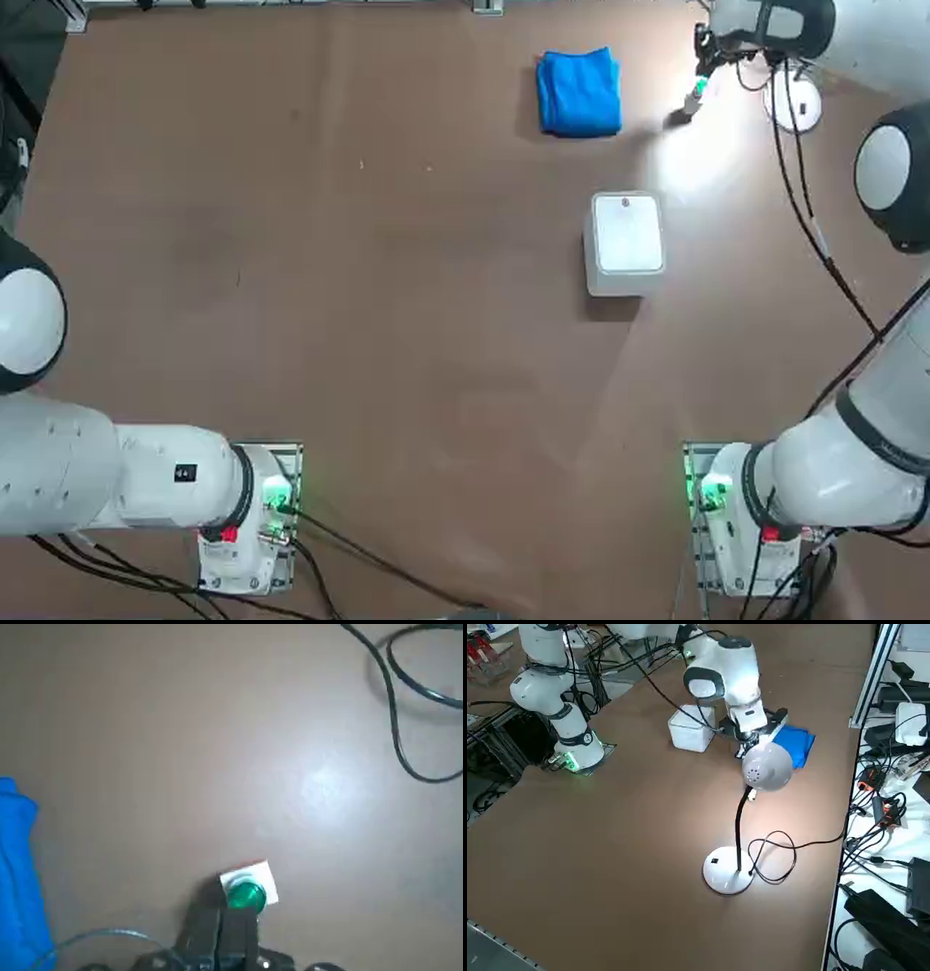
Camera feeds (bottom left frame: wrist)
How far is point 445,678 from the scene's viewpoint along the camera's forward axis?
288 mm

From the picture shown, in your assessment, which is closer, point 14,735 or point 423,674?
point 423,674

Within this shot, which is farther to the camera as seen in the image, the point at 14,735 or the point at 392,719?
the point at 14,735

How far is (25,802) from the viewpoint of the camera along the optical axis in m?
0.294

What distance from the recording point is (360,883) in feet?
0.934

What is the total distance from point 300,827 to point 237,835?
2.13 inches

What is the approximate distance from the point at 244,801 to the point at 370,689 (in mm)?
144

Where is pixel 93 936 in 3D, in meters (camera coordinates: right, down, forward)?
(-0.121, 0.123, 0.297)

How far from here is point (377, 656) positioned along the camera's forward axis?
29.1 cm

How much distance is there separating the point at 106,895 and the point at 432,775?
29.9cm

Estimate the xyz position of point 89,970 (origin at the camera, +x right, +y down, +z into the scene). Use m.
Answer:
(-0.039, 0.048, 0.092)

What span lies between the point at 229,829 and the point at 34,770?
0.590 ft

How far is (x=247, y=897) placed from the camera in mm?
212

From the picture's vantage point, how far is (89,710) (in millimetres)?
307

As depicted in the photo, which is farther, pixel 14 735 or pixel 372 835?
pixel 14 735

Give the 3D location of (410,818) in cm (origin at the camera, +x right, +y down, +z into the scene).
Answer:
(15.2, 1.8, 28.5)

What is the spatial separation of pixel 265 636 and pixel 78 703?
173 mm

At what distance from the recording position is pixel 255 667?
0.299m

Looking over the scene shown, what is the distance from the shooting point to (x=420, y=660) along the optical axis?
0.953 ft

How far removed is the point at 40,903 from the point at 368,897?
0.282 m

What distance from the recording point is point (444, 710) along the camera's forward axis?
0.287 meters
